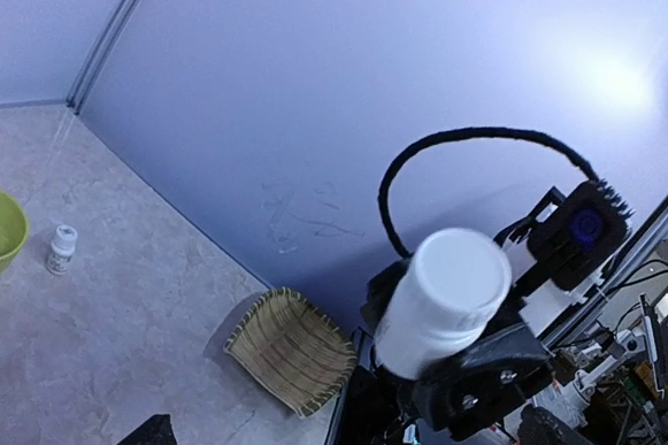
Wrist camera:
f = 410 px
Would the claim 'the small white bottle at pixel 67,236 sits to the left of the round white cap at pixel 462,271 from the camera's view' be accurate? yes
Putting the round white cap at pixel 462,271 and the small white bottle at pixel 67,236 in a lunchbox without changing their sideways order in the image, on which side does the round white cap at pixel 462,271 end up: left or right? right
